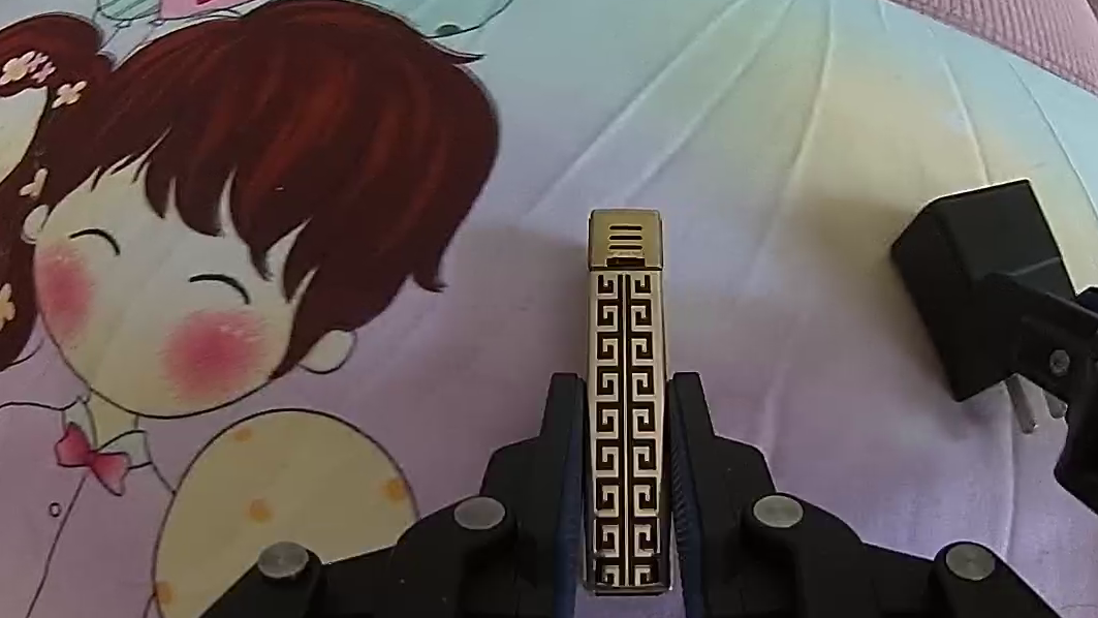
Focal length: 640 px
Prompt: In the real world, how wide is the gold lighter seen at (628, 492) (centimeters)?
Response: 1.4cm

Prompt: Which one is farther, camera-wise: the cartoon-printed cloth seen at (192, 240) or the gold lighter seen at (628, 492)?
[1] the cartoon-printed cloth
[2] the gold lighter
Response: 1

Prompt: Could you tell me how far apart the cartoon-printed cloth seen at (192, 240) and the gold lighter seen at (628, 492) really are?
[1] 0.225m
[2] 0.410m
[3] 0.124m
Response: 3

